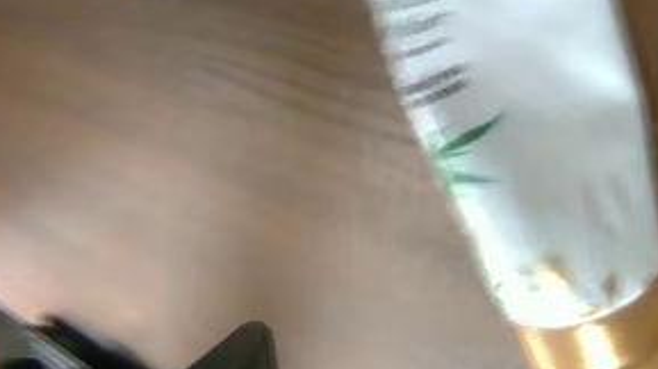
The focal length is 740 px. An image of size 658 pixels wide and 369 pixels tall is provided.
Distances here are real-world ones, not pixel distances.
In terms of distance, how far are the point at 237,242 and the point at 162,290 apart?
0.450 ft

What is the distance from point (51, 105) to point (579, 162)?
1.270 feet

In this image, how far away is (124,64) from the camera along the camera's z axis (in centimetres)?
38.7

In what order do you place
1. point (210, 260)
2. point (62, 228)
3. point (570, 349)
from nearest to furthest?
point (570, 349)
point (210, 260)
point (62, 228)

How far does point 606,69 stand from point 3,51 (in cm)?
42.1

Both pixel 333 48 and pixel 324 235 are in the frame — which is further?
pixel 324 235

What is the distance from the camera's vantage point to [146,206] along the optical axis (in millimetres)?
461

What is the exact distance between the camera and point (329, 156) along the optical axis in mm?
305

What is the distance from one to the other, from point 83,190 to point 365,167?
0.286 metres

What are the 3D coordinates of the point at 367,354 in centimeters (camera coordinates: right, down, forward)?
(2.1, 8.1, 37.3)

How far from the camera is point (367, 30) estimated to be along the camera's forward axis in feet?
0.814

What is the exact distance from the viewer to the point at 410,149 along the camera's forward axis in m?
0.266

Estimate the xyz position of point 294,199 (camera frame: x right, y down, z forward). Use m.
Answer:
(-0.013, 0.006, 0.342)

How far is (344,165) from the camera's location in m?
0.301

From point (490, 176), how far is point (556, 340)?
47mm

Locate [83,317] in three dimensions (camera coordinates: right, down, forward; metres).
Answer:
(-0.199, 0.108, 0.687)

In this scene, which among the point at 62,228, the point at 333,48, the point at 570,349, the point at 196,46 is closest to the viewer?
the point at 570,349

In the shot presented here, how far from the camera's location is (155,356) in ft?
1.990

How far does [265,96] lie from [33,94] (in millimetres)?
235

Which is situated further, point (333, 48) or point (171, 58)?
point (171, 58)

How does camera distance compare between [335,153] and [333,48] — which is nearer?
[333,48]

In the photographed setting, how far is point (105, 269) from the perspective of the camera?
57.8 cm

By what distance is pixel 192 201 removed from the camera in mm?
418
